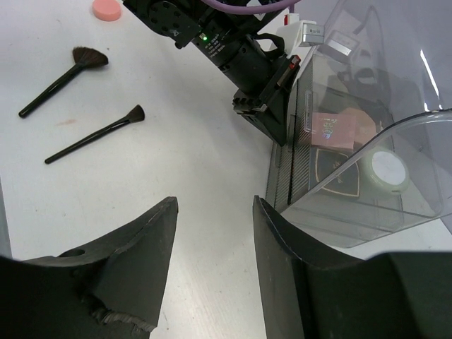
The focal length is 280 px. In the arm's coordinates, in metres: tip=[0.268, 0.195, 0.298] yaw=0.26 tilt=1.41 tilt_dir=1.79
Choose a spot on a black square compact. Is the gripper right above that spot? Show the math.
Black square compact: at (337, 169)
Spot straight below the gripper: (173, 281)
Error right in the image ≈ 0.126 m
Error up in the image ≈ 0.071 m
Image right, in the arm's axes = (cos(yaw), sin(yaw)) = (cos(0.26), sin(0.26)) = (0.966, 0.257)
Image up, in the arm's axes = (-sin(yaw), cos(yaw)) = (-0.257, 0.966)
Move = error right × image right + error up × image up = 0.126 × (0.966, 0.257) + 0.071 × (-0.257, 0.966) = (0.103, 0.101) m
New position = tip + move = (0.268, 0.195) + (0.103, 0.101) = (0.371, 0.296) m
Length of the move = √(0.103² + 0.101²) = 0.144 m
Lined up (within 0.02 m)? 0.144 ≥ 0.02, so no
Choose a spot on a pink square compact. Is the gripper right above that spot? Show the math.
Pink square compact: at (334, 128)
Spot straight below the gripper: (173, 281)
Error right in the image ≈ 0.188 m
Error up in the image ≈ 0.183 m
Image right, in the arm's axes = (cos(yaw), sin(yaw)) = (cos(0.26), sin(0.26)) = (0.966, 0.257)
Image up, in the arm's axes = (-sin(yaw), cos(yaw)) = (-0.257, 0.966)
Move = error right × image right + error up × image up = 0.188 × (0.966, 0.257) + 0.183 × (-0.257, 0.966) = (0.135, 0.225) m
New position = tip + move = (0.268, 0.195) + (0.135, 0.225) = (0.403, 0.420) m
Length of the move = √(0.135² + 0.225²) = 0.262 m
Lined up (within 0.02 m)? 0.262 ≥ 0.02, so no
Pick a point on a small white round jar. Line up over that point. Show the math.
Small white round jar: at (385, 168)
Spot straight below the gripper: (173, 281)
Error right in the image ≈ 0.259 m
Error up in the image ≈ 0.133 m
Image right, in the arm's axes = (cos(yaw), sin(yaw)) = (cos(0.26), sin(0.26)) = (0.966, 0.257)
Image up, in the arm's axes = (-sin(yaw), cos(yaw)) = (-0.257, 0.966)
Move = error right × image right + error up × image up = 0.259 × (0.966, 0.257) + 0.133 × (-0.257, 0.966) = (0.216, 0.195) m
New position = tip + move = (0.268, 0.195) + (0.216, 0.195) = (0.484, 0.390) m
Length of the move = √(0.216² + 0.195²) = 0.291 m
Lined up already (within 0.02 m)? 0.291 ≥ 0.02, so no
